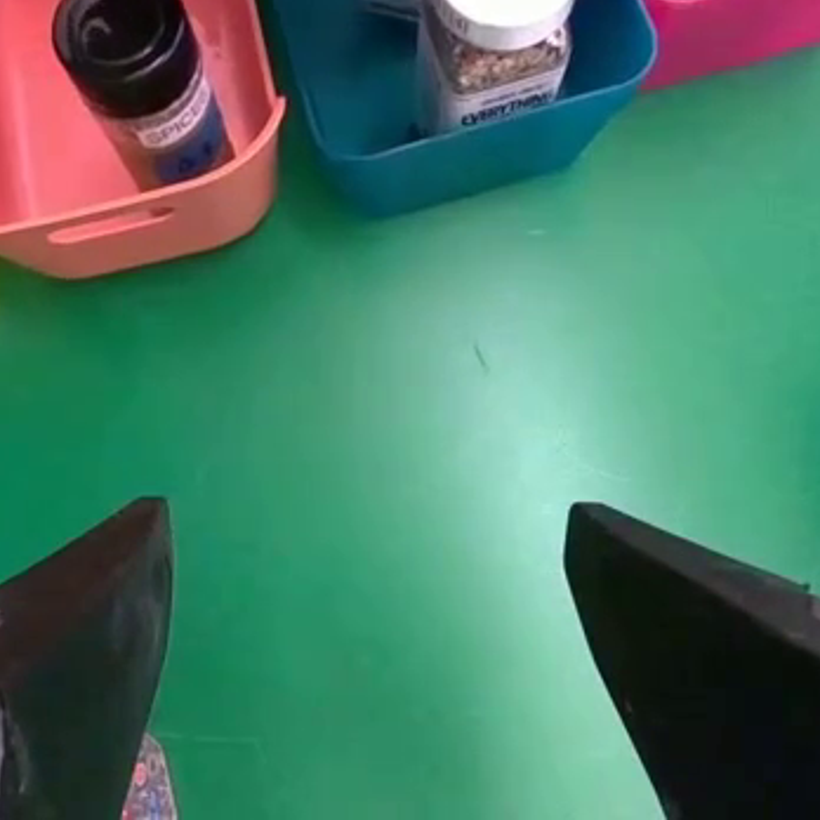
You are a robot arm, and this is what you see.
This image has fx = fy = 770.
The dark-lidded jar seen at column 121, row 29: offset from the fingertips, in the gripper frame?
left: 2.7 inches; up: 3.2 inches; forward: 6.8 inches
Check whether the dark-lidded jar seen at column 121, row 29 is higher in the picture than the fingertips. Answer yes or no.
yes
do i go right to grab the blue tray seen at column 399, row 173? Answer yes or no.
yes
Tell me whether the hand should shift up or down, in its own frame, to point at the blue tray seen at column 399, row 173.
up
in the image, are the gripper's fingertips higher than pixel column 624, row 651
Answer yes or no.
yes
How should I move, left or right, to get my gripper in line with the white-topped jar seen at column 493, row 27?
right
